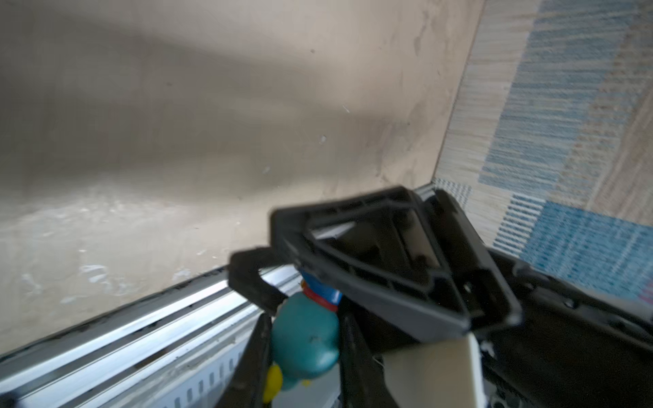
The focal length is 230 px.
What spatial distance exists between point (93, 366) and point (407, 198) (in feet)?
0.774

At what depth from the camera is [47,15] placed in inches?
4.00

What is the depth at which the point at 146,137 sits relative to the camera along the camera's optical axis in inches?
5.57

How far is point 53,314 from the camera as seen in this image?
0.444 feet

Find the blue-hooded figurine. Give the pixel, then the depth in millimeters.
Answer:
[303, 346], 81 millimeters

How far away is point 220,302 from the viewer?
8.96 inches

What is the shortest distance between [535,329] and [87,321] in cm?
28.0

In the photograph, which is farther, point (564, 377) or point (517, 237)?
point (517, 237)

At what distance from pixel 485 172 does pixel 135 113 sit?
75.7 centimetres

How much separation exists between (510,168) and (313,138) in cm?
61.0

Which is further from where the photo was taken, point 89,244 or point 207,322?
point 207,322

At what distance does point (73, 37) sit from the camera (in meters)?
0.109

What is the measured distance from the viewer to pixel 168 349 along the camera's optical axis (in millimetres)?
201

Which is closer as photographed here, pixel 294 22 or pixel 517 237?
pixel 294 22

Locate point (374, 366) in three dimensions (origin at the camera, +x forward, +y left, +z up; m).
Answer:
(0.066, -0.018, -0.046)

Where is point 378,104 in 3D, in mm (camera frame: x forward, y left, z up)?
(326, -92, 123)

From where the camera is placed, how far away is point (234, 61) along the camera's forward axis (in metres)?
0.165

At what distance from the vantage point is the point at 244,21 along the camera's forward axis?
163 millimetres
